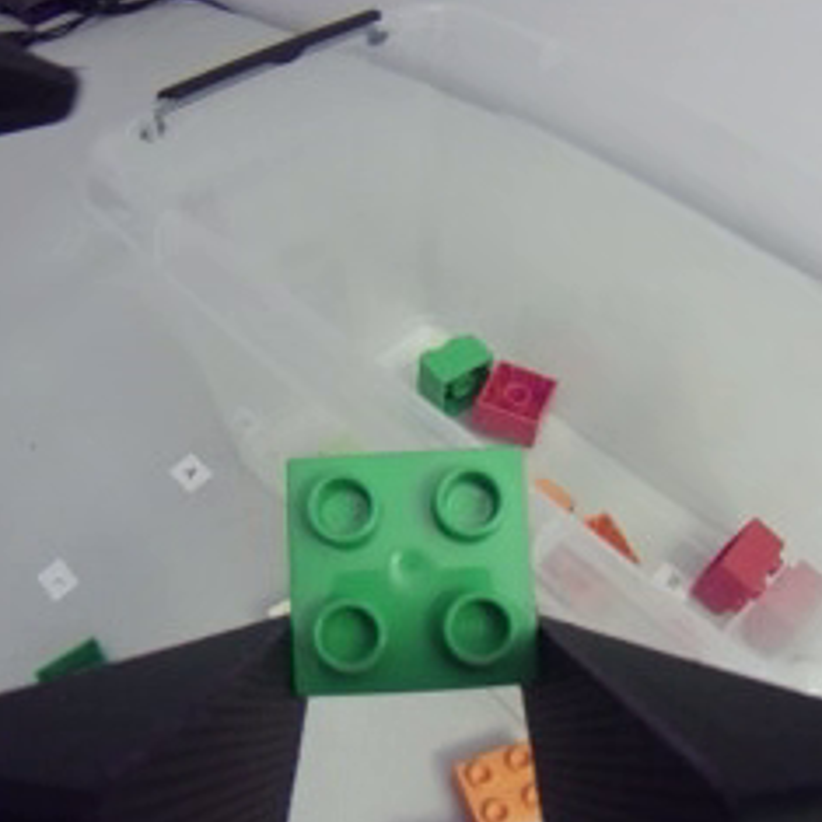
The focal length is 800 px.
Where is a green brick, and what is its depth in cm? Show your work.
Position in the image: (407, 575)
Edges: (404, 453), (417, 691)
Size in the image = √((417 − 404)² + (691 − 453)²) = 238 px
Real size ≈ 3.0 cm
Distance from the camera = focal length × real size / size in the image = 800 × 3.0 / 238 = 10.1 cm
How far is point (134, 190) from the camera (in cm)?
22.9
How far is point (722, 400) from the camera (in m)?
0.324
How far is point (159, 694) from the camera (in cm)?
6.1
